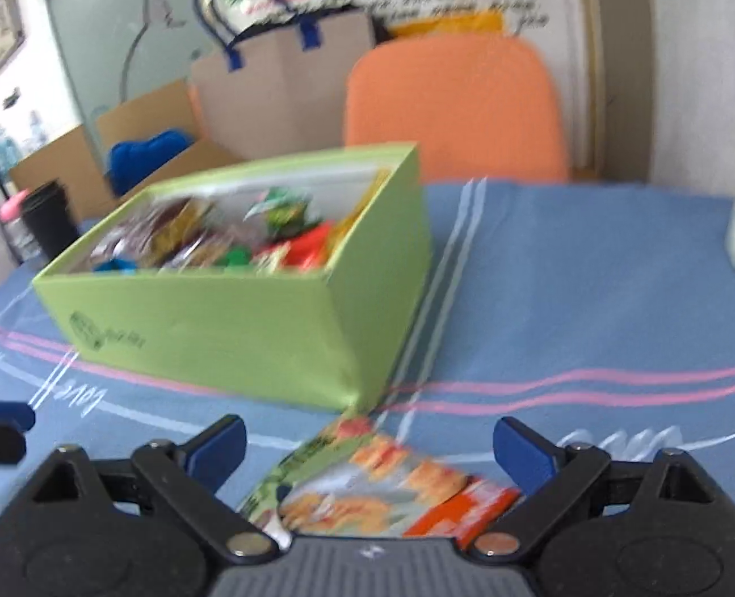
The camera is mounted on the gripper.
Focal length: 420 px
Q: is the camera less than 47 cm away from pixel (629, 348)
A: Yes
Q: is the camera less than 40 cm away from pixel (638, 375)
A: Yes
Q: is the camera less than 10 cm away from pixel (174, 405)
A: No
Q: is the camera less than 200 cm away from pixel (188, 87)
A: Yes
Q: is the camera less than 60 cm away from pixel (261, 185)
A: Yes
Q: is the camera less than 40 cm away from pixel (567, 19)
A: No
